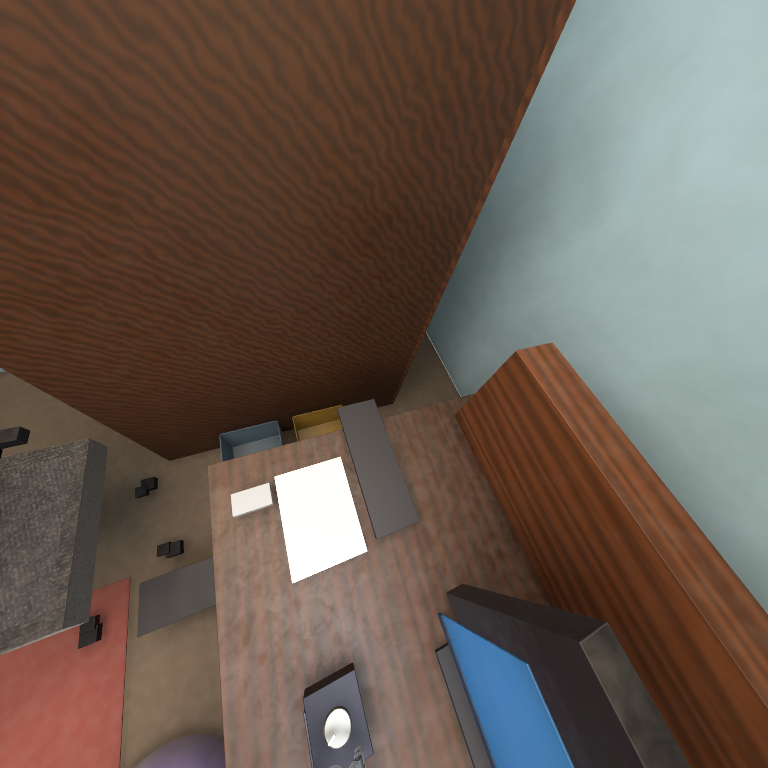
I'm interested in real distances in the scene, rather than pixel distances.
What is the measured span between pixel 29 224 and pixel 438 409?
117.0cm

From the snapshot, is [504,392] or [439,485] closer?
[504,392]

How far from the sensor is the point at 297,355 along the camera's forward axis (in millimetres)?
1148

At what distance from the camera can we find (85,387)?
2.978 feet

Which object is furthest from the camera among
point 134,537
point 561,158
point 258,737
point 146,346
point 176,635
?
point 134,537

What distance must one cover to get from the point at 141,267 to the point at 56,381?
1.796ft

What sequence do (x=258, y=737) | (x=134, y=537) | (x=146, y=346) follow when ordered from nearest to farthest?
1. (x=258, y=737)
2. (x=146, y=346)
3. (x=134, y=537)

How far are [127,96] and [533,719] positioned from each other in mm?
1185

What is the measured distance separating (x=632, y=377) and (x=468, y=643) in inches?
42.11

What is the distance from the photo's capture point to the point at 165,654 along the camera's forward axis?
1172mm

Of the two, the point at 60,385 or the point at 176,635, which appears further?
the point at 176,635

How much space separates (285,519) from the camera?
822mm

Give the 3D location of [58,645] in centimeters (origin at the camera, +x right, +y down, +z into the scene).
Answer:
(-134.9, 108.4, 112.8)

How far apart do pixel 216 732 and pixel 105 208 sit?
183.3 centimetres

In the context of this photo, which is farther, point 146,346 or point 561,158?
point 561,158

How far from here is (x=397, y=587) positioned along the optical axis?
31.28 inches

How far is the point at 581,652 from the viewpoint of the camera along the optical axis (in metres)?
0.31

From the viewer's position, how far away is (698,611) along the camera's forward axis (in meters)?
0.49

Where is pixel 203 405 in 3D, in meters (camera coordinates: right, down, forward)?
(-0.807, 0.096, 1.218)

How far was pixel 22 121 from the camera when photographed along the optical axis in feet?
1.40

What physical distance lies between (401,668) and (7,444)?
54.94 inches

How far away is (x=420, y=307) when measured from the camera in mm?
1159

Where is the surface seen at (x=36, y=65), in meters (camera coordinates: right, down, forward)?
(-0.500, -0.458, 0.391)
